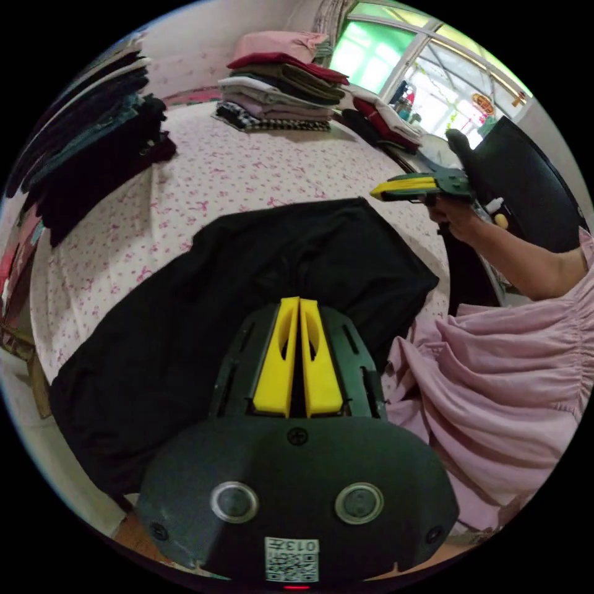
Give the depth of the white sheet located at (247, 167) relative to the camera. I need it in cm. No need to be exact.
That's 34 centimeters.
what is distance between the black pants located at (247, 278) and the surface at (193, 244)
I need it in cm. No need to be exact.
11 centimeters or so.
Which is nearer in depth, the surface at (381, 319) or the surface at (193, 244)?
Closer: the surface at (193, 244)
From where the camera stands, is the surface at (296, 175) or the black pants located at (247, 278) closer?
The black pants located at (247, 278) is nearer.
